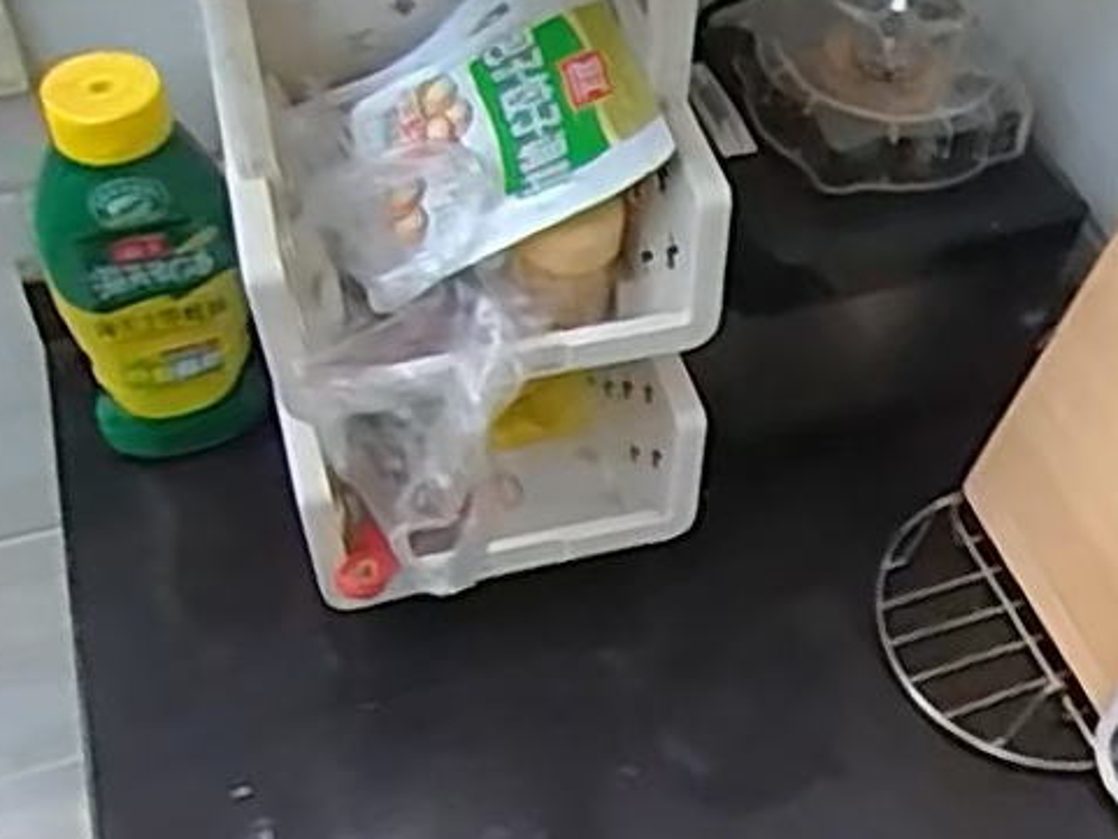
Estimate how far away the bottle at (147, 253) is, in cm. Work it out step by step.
Endpoints: (93, 50), (175, 458)
Real size ~ 21.3 cm
Apparent size = sqrt((175 - 93)**2 + (458 - 50)**2) = 416 px
Focal length ~ 1430 px
Distance from the camera = focal length * real size / apparent size = 1430 * 21.3 / 416 = 73.2 cm
